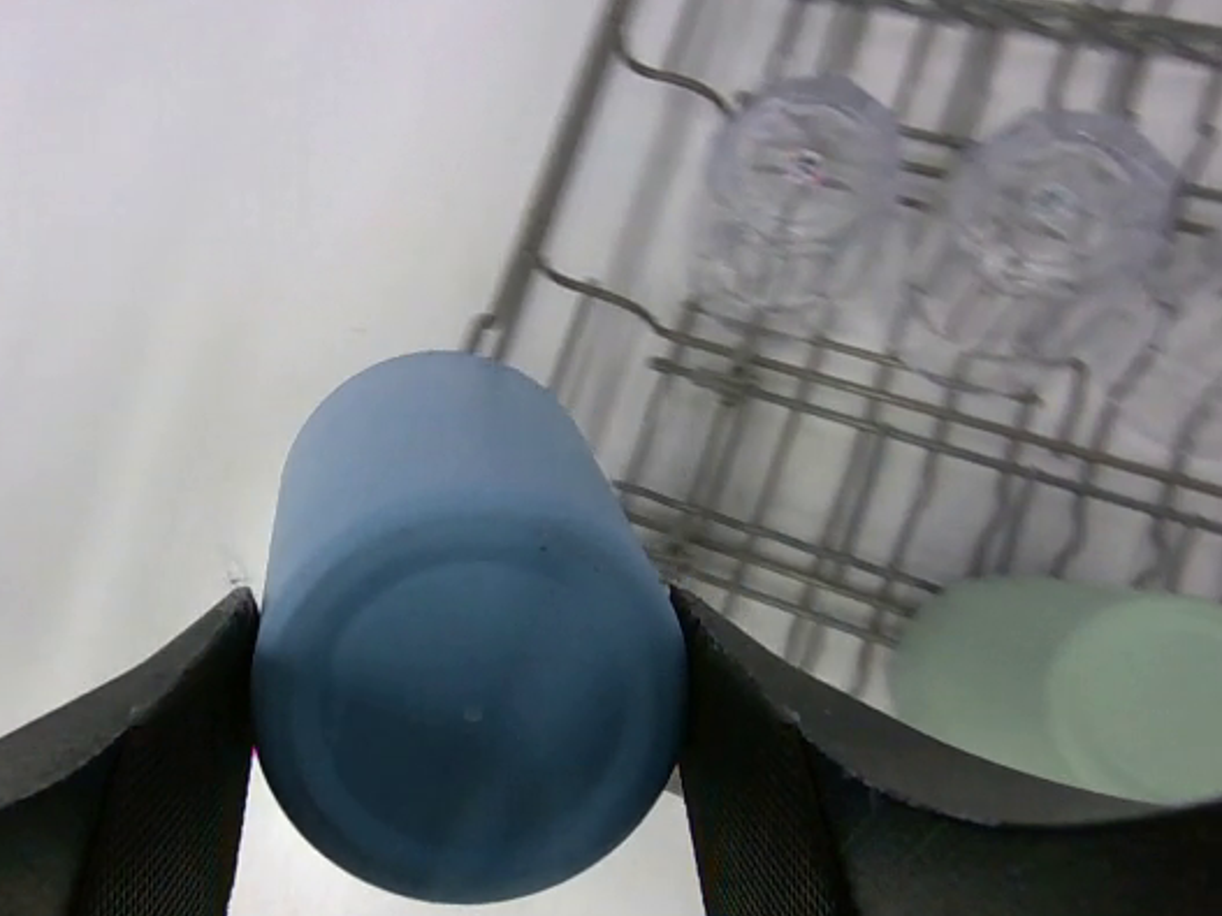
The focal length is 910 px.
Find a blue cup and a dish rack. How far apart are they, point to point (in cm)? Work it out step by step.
Blue cup: at (469, 685), depth ≈ 11.8 cm
Dish rack: at (810, 481), depth ≈ 38.8 cm
Offset in the image plane ≈ 14.6 cm
Depth offset = 38.8 - 11.8 = 27.0 cm
Straight-line distance = √(offset in the image plane² + depth offset²) = √(14.6² + 27.0²) = 30.7 cm
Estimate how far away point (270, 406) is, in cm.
45.8
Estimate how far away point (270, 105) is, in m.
0.48
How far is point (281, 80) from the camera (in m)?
0.48
